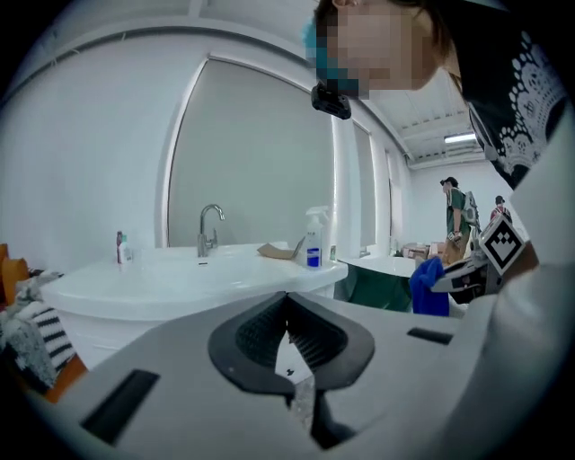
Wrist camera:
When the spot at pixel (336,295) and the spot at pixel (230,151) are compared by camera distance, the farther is the spot at pixel (336,295).
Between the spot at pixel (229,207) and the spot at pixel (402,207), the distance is 123.6 inches.
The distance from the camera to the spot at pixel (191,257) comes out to 23.1 inches.
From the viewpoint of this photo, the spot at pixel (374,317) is 2.4 inches away.
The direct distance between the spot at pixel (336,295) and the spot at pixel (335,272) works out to 38.2 inches.
